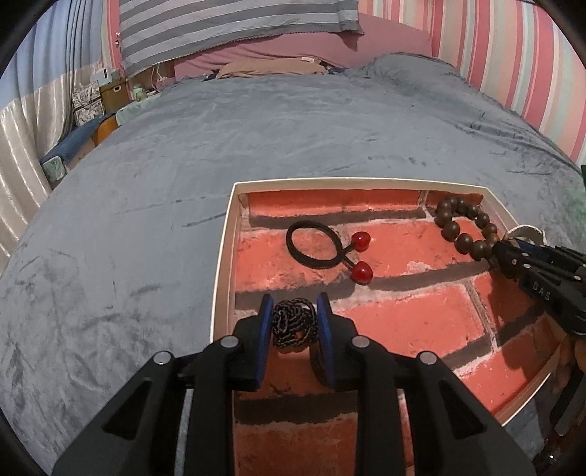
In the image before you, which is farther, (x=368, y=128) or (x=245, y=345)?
(x=368, y=128)

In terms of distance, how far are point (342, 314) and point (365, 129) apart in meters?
0.383

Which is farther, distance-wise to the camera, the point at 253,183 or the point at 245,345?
the point at 253,183

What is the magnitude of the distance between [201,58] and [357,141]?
152.2 centimetres

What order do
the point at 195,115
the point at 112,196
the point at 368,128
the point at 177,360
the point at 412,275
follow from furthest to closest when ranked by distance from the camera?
the point at 195,115
the point at 368,128
the point at 112,196
the point at 412,275
the point at 177,360

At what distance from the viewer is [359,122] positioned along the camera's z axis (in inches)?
16.69

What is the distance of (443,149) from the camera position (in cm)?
37.0

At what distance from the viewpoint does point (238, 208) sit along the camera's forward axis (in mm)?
199

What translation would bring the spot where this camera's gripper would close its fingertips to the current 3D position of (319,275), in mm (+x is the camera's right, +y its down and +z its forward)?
(20, -8, 41)

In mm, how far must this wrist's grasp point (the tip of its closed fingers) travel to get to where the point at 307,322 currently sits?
22

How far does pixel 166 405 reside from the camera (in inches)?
1.70

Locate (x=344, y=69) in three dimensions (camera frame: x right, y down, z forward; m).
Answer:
(0.345, -1.153, 1.179)

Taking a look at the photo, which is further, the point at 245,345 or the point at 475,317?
the point at 475,317

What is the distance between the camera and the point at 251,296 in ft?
0.519

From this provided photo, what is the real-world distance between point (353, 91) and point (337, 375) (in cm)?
88.9

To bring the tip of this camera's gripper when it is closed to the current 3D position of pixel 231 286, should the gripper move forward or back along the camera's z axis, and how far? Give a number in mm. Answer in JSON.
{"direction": "forward", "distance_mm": 21}

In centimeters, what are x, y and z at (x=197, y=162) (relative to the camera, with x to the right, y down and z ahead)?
(-14.2, -11.6, 30.0)

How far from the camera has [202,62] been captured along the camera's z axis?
1.112 metres

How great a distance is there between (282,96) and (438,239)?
0.603 meters

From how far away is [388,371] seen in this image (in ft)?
0.186

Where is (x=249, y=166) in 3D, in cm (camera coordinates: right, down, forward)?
(-5.9, -9.9, 28.7)

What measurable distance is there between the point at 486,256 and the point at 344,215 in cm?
16.6

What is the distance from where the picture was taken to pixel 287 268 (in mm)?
176

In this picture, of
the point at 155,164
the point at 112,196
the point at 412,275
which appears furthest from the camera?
the point at 155,164

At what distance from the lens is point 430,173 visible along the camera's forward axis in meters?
0.291

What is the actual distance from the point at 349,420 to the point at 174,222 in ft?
0.759

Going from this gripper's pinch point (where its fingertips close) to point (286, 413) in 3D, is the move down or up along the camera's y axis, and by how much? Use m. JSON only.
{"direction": "down", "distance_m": 0.066}
